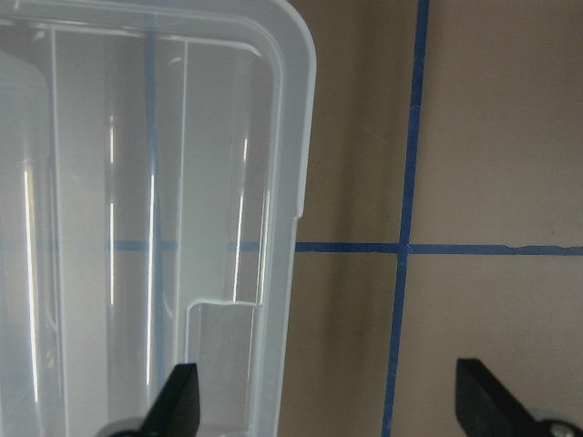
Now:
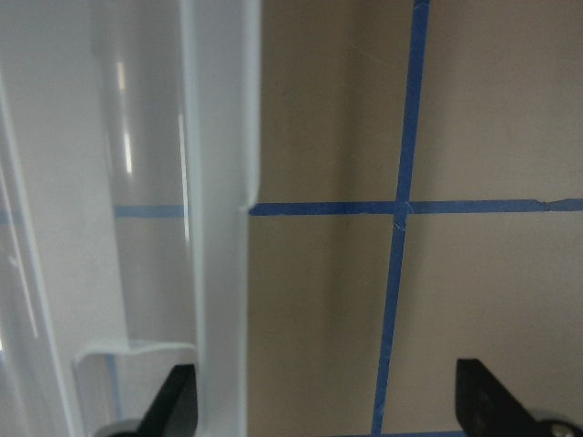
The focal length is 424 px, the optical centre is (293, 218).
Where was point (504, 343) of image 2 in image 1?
[489, 365]
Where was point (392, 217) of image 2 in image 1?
[396, 255]
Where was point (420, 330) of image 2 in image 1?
[420, 352]
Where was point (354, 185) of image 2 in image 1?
[368, 230]
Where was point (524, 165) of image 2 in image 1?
[494, 218]
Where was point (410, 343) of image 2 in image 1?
[412, 363]
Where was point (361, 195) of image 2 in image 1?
[373, 238]
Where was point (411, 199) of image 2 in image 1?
[410, 242]
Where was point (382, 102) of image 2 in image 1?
[388, 170]
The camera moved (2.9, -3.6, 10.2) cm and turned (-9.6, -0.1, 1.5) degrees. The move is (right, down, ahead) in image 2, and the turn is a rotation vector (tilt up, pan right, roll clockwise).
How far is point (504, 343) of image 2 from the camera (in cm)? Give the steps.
Same point in image 1: (489, 365)
Lens distortion: small
Corrected for the turn = (489, 365) rotated by (9.6, 0.1, -1.5) degrees = (485, 284)
Parallax in y = 284 - 343 = -59 px
Pixels from centre = 284 - 218 = 66 px
Depth = (focal length * move down - pixels from centre * move ahead) / parallax = (424 * (-3.6) - 66 * 10.2) / (-59) = (-1526.4 - 673.2) / (-59) = -2199.6 / (-59) = 37.3 cm
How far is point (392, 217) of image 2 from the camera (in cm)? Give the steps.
Same point in image 1: (396, 255)
Lens distortion: small
Corrected for the turn = (396, 255) rotated by (9.6, 0.1, -1.5) degrees = (397, 181)
Parallax in y = 181 - 217 = -36 px
Pixels from centre = 181 - 218 = -37 px
Depth = (focal length * move down - pixels from centre * move ahead) / parallax = (424 * (-3.6) - (-37) * 10.2) / (-36) = (-1526.4 - (-377.4)) / (-36) = -1149 / (-36) = 31.9 cm
